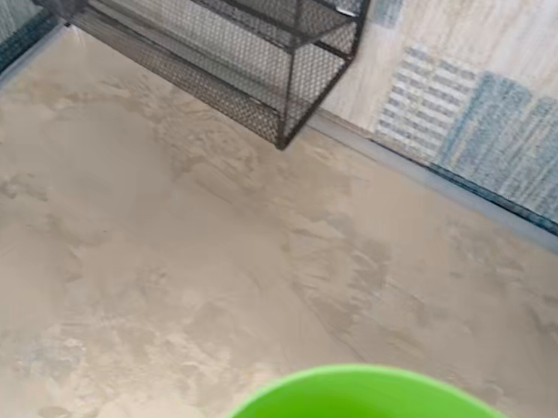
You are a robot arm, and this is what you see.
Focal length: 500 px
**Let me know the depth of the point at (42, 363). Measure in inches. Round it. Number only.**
16

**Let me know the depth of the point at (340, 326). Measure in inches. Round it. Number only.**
18

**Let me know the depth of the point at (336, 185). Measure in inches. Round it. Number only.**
21

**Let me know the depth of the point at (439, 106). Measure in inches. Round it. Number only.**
21

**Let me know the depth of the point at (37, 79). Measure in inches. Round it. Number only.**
23

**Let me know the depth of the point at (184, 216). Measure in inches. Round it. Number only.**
20

